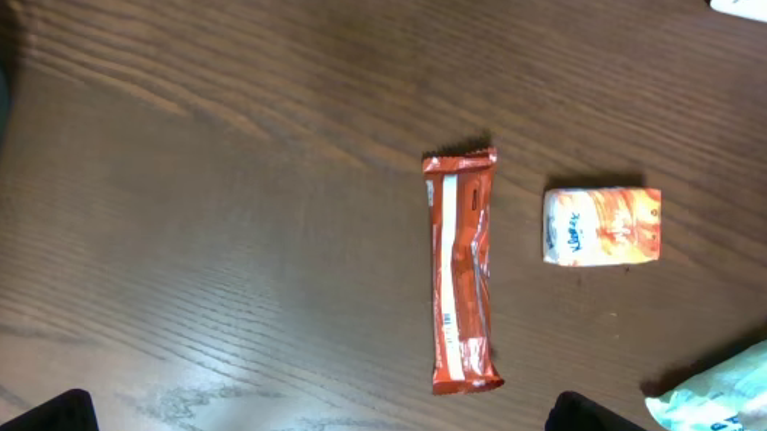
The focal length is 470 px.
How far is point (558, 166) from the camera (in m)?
0.355
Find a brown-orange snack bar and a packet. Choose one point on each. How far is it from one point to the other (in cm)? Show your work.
Brown-orange snack bar: at (459, 176), depth ≈ 34.2 cm
Packet: at (602, 222), depth ≈ 32.8 cm
Gap in the image plane ≈ 10.2 cm
Depth gap = 34.2 − 32.8 = 1.4 cm
Distance = √(gap in the image plane² + depth gap²) = √(10.2² + 1.4²) = 10.3 cm
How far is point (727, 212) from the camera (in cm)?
36.1
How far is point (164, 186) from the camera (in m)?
0.349
